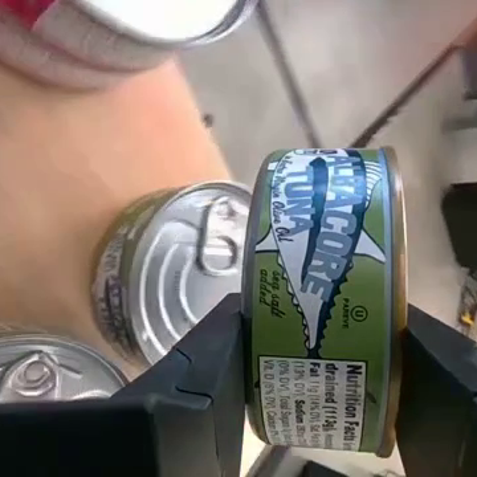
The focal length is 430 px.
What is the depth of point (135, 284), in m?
0.150
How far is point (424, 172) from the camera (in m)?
2.806
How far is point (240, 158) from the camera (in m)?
1.573
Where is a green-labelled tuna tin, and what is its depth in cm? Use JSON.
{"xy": [326, 298], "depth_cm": 8.2}
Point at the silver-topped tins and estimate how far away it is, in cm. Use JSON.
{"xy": [171, 270], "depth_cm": 16.1}
